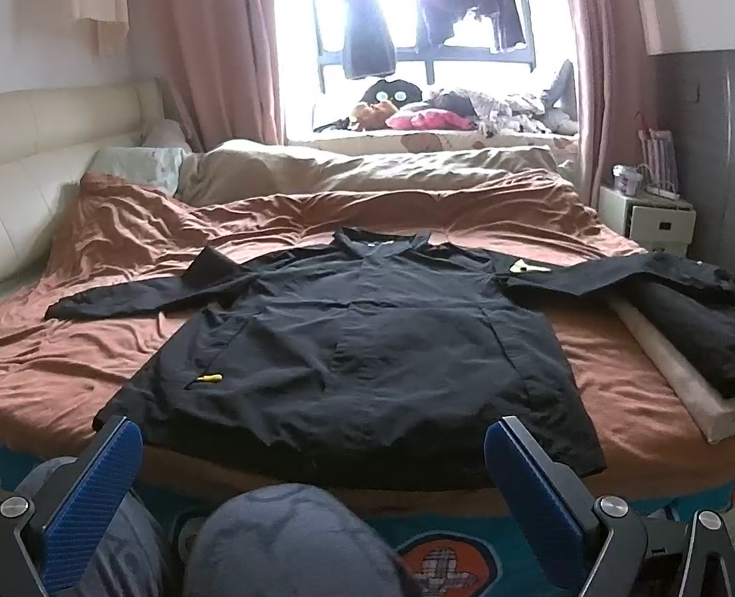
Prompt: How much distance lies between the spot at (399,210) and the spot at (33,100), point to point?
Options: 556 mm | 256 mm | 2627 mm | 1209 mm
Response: 1209 mm

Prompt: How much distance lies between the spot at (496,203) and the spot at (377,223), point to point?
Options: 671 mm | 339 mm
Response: 339 mm

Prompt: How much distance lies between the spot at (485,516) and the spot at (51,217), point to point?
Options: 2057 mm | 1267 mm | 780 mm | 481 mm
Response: 1267 mm

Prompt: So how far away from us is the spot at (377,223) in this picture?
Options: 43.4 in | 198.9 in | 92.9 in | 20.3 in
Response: 43.4 in

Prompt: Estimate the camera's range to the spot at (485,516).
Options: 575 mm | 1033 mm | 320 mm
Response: 320 mm

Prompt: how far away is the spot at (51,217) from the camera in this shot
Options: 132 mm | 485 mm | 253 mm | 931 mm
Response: 931 mm

